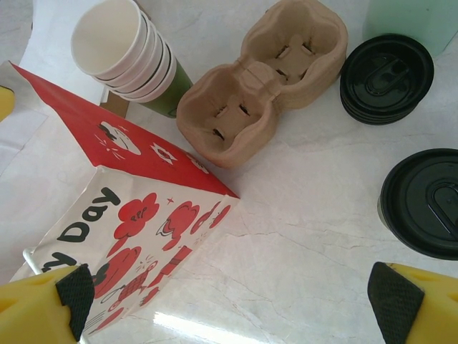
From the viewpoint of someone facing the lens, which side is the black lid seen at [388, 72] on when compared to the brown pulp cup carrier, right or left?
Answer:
left
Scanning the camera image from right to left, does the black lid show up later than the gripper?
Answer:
no
